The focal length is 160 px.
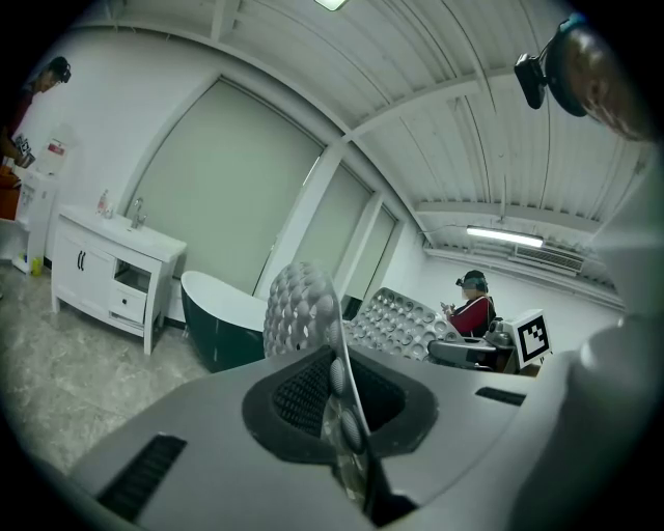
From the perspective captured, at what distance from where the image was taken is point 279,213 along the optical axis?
167.9cm

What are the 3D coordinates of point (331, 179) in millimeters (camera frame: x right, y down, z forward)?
(7, -1172, 1956)

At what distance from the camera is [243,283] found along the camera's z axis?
160.1 cm

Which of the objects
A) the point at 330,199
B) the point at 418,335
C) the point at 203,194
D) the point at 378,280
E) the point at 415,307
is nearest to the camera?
the point at 418,335

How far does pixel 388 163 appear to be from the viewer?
197.3 cm

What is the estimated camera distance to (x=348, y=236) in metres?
2.31

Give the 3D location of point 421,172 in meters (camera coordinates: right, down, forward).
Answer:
(1.329, -1.380, 1.908)

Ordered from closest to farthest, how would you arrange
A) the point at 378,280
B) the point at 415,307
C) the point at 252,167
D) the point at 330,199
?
the point at 415,307 < the point at 252,167 < the point at 330,199 < the point at 378,280

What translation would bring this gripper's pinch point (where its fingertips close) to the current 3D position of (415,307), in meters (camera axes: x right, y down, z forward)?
(0.168, 0.032, 0.189)

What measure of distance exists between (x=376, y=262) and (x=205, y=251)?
261.7cm

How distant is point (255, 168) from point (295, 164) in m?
0.47

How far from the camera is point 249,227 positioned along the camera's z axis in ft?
5.01

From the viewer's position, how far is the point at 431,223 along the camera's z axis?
2.97 metres

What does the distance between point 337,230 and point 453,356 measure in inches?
83.22

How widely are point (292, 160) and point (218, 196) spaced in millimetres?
921

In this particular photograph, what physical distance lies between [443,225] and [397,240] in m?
1.14

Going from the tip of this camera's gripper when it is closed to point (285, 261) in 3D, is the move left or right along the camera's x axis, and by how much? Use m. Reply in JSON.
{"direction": "left", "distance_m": 0.504}

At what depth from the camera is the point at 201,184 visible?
3.770 feet

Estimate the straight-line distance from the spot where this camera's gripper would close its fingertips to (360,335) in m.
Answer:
0.26

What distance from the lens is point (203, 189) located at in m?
1.18

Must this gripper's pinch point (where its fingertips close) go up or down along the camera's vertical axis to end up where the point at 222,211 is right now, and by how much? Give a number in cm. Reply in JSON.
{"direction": "up", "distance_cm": 60.7}

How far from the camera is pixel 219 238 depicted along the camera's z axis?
4.488ft

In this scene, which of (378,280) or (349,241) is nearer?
(349,241)

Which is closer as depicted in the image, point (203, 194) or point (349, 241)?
point (203, 194)

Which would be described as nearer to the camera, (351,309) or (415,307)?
(415,307)

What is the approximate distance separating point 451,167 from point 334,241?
1906 mm

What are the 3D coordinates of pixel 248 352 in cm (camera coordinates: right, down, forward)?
(-57.1, 59.4, 93.4)
